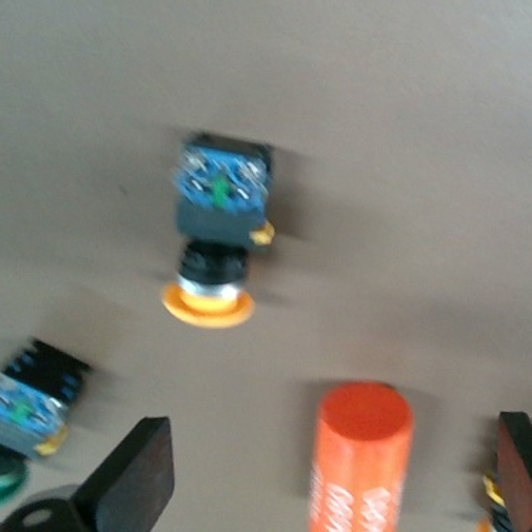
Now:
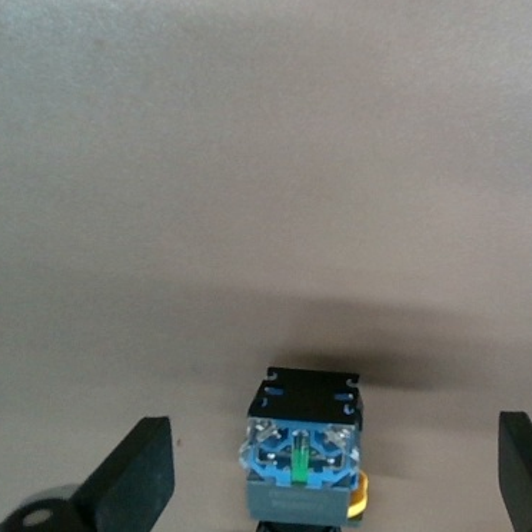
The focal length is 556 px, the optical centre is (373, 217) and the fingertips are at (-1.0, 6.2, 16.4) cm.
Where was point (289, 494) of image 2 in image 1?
[211, 216]
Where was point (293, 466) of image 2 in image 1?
[215, 194]
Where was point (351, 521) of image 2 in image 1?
[258, 248]
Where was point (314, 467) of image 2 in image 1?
[231, 196]
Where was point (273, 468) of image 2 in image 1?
[199, 193]
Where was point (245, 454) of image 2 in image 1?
[177, 177]
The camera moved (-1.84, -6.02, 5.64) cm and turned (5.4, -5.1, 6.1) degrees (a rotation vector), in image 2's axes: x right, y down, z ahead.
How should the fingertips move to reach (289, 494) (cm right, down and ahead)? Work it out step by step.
In image 1: (211, 216)
Lens distortion: small
With the camera's turn undone = (211, 216) rotated by (-5.4, 5.1, -6.1) degrees = (266, 282)
Shift in y = 282 - 494 = -212 px
Pixels from centre = 282 - 217 = 65 px
Depth = (focal length * move down - pixels from centre * move ahead) / shift = (556 * (-6.02) - 65 * 5.64) / (-212) = (-3347.12 - 366.6) / (-212) = -3713.72 / (-212) = 17.5 cm
Right of the camera = (x - centre x) * depth / focal length = (289 - 373) * 17.5 / 556 = -2.6 cm
Down from the camera = (y - centre y) * depth / focal length = (494 - 217) * 17.5 / 556 = 8.7 cm
From the fingertips = (right, down, depth) - fingertips = (-2.6, 8.7, 17.5) - (-1.0, 6.2, 16.4) = (-1.6, 2.5, 1.1) cm
Would closing now pinch that exact spot? no
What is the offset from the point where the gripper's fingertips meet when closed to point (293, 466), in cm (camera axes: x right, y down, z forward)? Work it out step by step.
In image 1: (215, 194)
Lens distortion: small
With the camera's turn undone = (215, 194) rotated by (-5.4, 5.1, -6.1) degrees = (268, 260)
Shift in y = 260 - 466 = -206 px
Pixels from centre = 260 - 217 = 43 px
Depth = (focal length * move down - pixels from centre * move ahead) / shift = (556 * (-6.02) - 43 * 5.64) / (-206) = (-3347.12 - 242.52) / (-206) = -3589.64 / (-206) = 17.4 cm
Right of the camera = (x - centre x) * depth / focal length = (293 - 373) * 17.4 / 556 = -2.5 cm
Down from the camera = (y - centre y) * depth / focal length = (466 - 217) * 17.4 / 556 = 7.8 cm
From the fingertips = (right, down, depth) - fingertips = (-2.5, 7.8, 17.4) - (-1.0, 6.2, 16.4) = (-1.5, 1.6, 1.0) cm
Would closing now pinch that exact spot? maybe
